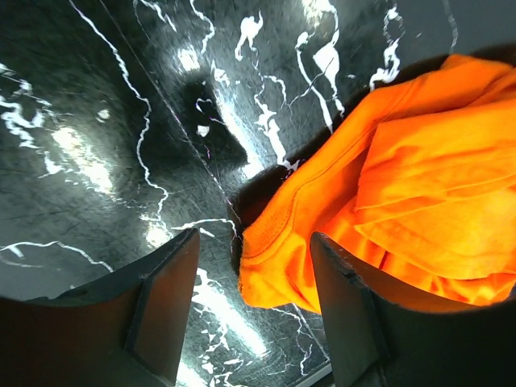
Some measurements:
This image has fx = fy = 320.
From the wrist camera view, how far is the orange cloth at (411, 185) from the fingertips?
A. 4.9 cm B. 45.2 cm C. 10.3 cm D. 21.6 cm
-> C
